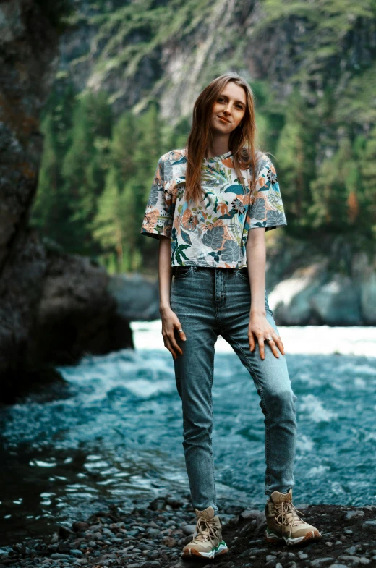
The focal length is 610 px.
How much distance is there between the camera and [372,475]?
5.30m

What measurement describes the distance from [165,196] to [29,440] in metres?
4.56

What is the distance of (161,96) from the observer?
259 ft

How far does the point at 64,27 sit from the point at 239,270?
10156mm

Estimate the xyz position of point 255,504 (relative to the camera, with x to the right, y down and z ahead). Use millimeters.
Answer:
(523, 1706, 4742)

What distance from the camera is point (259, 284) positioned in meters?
3.04

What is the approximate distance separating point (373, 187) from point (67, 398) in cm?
3819

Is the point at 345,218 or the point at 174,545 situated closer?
the point at 174,545

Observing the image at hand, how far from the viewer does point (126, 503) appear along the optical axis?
4789 mm

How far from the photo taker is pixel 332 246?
42094 mm

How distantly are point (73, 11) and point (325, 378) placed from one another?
8.75 m

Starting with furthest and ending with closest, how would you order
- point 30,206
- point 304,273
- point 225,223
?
point 304,273, point 30,206, point 225,223

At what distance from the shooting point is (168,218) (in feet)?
10.7

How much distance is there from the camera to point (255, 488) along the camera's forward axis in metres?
5.20

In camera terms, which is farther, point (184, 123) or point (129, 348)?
point (184, 123)

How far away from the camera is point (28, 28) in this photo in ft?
35.3

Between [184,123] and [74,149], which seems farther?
[184,123]

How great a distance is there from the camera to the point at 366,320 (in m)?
31.6

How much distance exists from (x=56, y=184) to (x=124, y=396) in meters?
42.9

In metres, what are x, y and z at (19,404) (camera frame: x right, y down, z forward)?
(-2.53, 1.80, 9.20)

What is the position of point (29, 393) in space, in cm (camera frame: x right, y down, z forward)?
(-248, 171, 959)

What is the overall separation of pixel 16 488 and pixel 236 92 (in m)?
3.71

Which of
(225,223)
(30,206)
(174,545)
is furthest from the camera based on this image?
(30,206)
